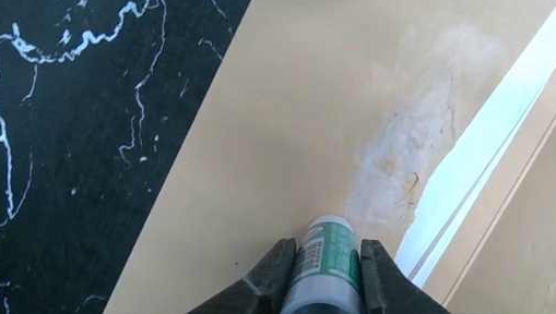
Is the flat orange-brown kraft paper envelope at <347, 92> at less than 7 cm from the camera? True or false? False
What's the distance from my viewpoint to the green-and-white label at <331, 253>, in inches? Measured from the camera, the green-and-white label at <331, 253> is 4.8 in away.
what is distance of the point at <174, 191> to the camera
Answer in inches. The point at <174, 191> appears at a camera distance of 7.0 in.
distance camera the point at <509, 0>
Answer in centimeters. The point at <509, 0> is at a depth of 14.9 cm.
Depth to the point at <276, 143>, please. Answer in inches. The point at <276, 143> has a depth from the camera of 6.6 in.
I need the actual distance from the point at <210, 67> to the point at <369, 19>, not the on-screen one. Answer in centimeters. Measured in 3D, the distance from the point at <210, 67> to the point at <369, 19> is 5.7 cm.
